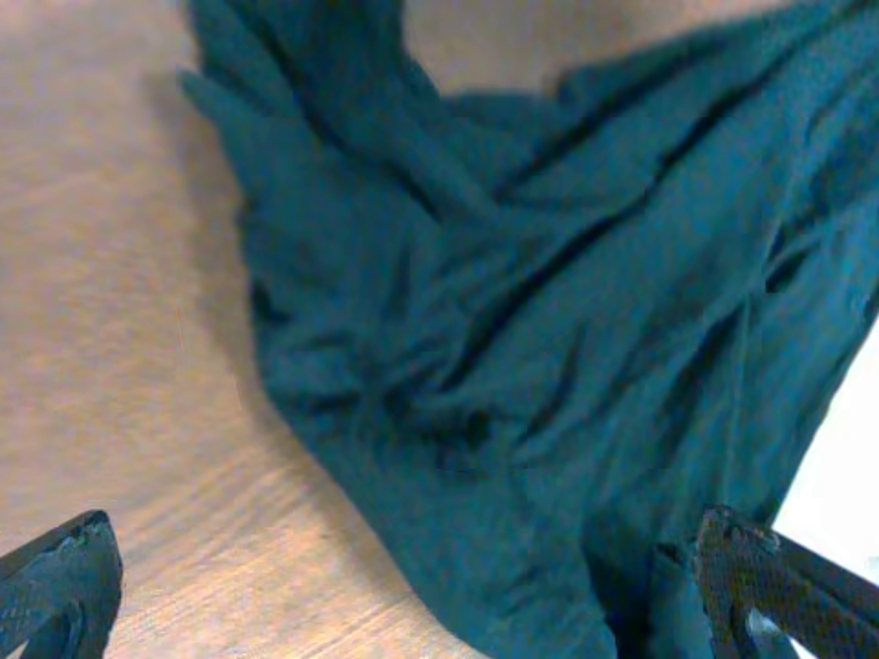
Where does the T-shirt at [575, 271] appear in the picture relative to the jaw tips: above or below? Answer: Above
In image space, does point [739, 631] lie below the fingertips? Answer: Yes
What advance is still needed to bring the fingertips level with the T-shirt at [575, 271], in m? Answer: 0.227 meters
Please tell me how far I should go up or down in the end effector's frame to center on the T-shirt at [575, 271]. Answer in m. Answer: Down: 0.038 meters
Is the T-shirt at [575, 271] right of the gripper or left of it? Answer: Right
